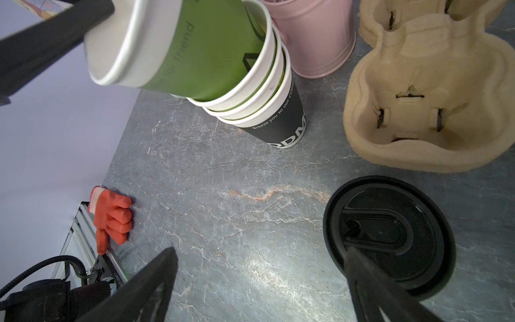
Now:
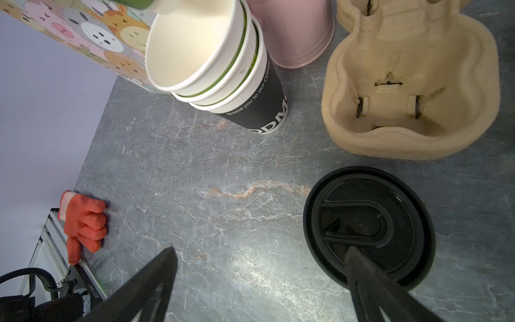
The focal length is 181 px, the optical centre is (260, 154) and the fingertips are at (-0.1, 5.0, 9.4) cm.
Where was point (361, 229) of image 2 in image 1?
[381, 236]
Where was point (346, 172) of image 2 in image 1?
[367, 181]
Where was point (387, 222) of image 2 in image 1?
[407, 231]
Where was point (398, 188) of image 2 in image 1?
[418, 198]
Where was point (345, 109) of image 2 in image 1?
[367, 121]
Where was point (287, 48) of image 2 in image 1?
[309, 60]
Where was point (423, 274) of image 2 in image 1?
[441, 284]
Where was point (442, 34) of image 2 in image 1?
[466, 51]
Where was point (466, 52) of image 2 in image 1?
[490, 70]
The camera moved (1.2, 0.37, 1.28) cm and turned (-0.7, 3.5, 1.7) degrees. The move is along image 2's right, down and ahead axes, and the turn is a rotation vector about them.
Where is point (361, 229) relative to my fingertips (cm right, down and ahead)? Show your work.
In image 1: (381, 236)
Lens distortion: small
Corrected for the turn = (381, 236) rotated by (0.7, -3.5, -1.7) degrees = (367, 227)
Disparity in x = 367 − 361 = 6 px, too small to triangulate
Depth by eye ≈ 13.4 cm
Right of the camera ≈ 7.5 cm
Down from the camera ≈ 5.2 cm
Offset = (right, down, depth) − fingertips = (7.5, 5.2, 13.4) − (-0.1, 5.0, 9.4) = (7.6, 0.2, 4.0) cm
Between the fingers? no
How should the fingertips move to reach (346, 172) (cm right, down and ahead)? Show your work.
In image 1: (367, 181)
Lens distortion: small
Corrected for the turn = (367, 181) rotated by (0.7, -3.5, -1.7) degrees = (353, 175)
Disparity in x = 353 − 346 = 7 px, too small to triangulate
Depth by eye ≈ 15.9 cm
Right of the camera = (x − centre x) × depth ÷ focal length = (346 − 260) × 15.9 ÷ 181 = 7.6 cm
Down from the camera = (y − centre y) × depth ÷ focal length = (172 − 154) × 15.9 ÷ 181 = 1.6 cm
Offset = (right, down, depth) − fingertips = (7.6, 1.6, 15.9) − (-0.1, 5.0, 9.4) = (7.7, -3.4, 6.5) cm
Between the fingers? no
